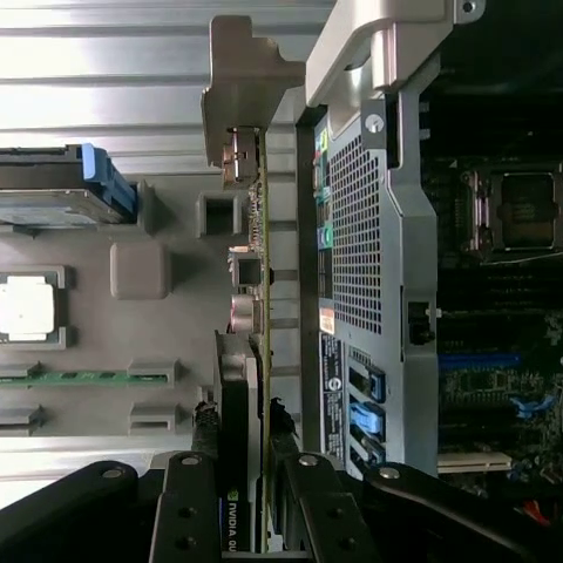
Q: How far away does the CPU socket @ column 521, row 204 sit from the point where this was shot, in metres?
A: ~0.361 metres
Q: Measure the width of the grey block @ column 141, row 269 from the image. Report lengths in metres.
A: ~0.029 metres
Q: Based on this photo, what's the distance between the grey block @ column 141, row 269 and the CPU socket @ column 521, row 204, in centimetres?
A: ~31.1 centimetres
